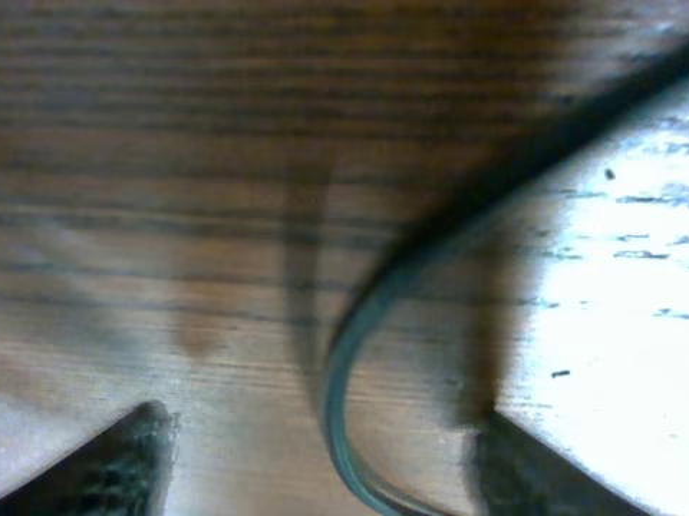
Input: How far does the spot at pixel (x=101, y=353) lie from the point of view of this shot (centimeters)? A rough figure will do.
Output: It's about 10 centimeters away.
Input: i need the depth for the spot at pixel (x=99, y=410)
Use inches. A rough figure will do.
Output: It's about 5 inches away.
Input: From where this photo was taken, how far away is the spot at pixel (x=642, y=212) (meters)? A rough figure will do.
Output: About 0.06 meters from the camera.
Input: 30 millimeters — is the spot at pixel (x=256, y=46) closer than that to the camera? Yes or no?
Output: No.
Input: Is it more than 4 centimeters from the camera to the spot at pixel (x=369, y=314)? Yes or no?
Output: Yes.
